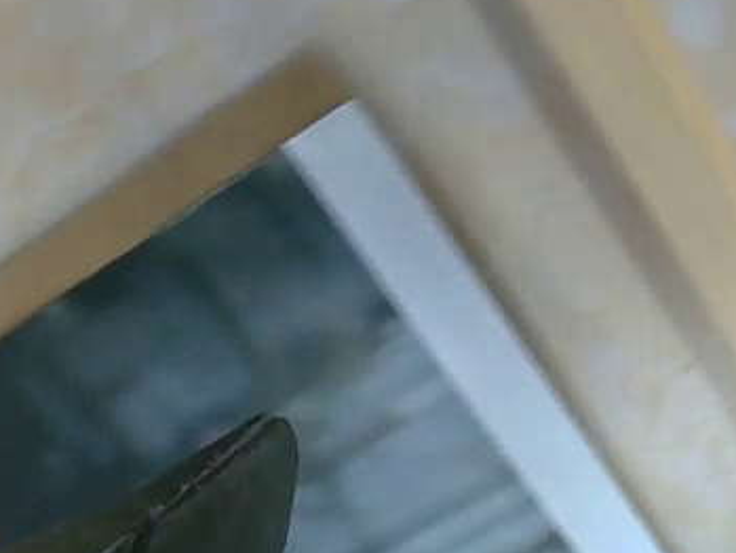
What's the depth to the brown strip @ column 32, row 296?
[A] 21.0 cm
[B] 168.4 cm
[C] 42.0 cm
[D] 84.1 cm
A

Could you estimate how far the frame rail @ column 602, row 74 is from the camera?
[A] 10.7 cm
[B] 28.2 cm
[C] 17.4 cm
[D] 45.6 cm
C

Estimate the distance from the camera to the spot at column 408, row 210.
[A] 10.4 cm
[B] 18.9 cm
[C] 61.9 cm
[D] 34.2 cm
B

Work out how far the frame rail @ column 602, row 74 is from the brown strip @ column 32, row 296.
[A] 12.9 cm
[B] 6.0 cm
A

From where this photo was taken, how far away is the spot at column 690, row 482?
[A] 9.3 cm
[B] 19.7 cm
B

